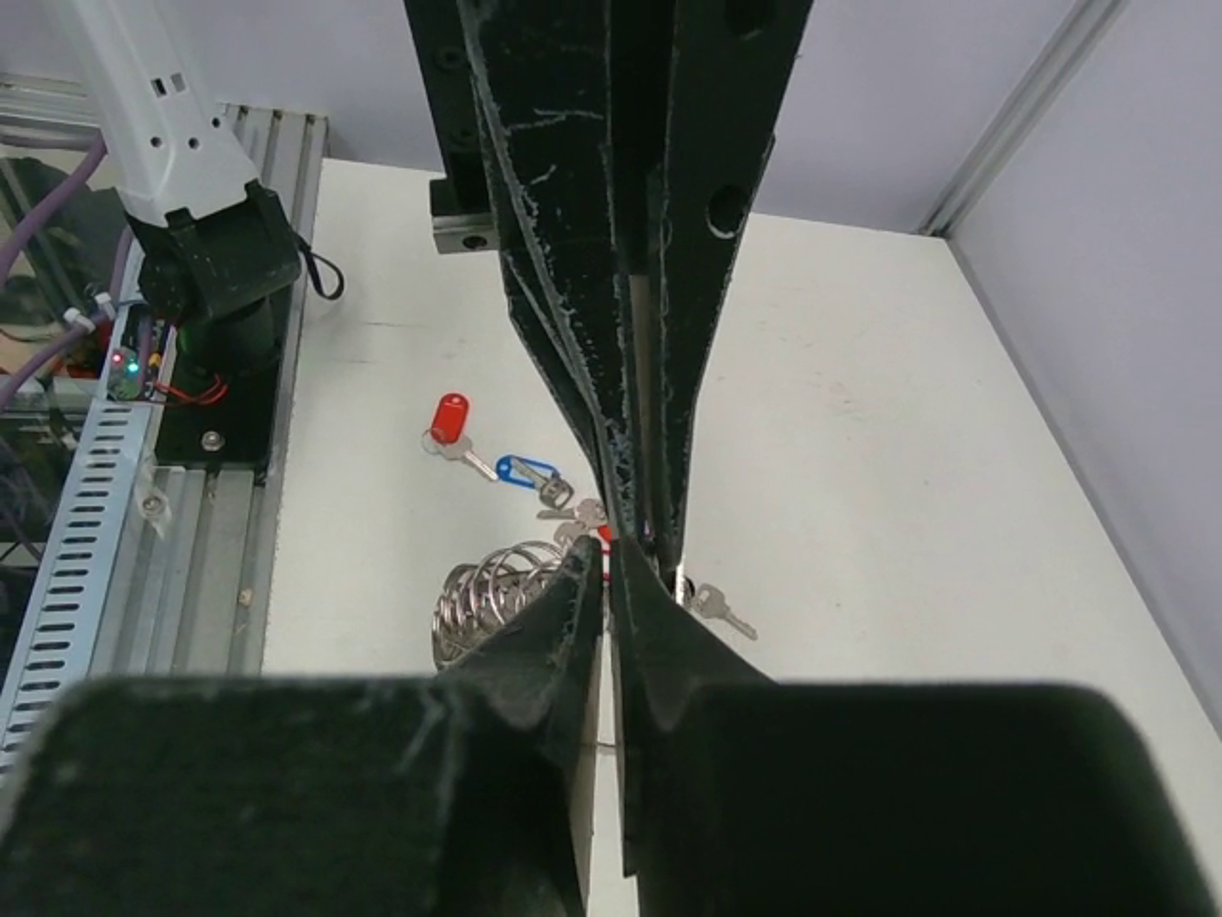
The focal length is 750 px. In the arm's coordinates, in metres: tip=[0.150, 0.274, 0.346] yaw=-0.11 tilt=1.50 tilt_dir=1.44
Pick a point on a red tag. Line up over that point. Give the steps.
Red tag: pixel (447, 425)
Where the gripper would land: (464, 828)
Error right in the picture ≈ -0.043 m
Error up in the picture ≈ 0.271 m
Picture right, in the arm's axes = (cos(yaw), sin(yaw)) = (cos(-0.11), sin(-0.11)) = (0.994, -0.110)
Picture up, in the arm's axes = (-sin(yaw), cos(yaw)) = (0.110, 0.994)
Move = error right × picture right + error up × picture up = -0.043 × (0.994, -0.110) + 0.271 × (0.110, 0.994) = (-0.013, 0.274) m
Goal = tip + move = (0.150, 0.274) + (-0.013, 0.274) = (0.137, 0.548) m
Distance to move = √((-0.013)² + 0.274²) = 0.274 m
Already lined up (within 0.02 m)? 0.274 ≥ 0.02, so no
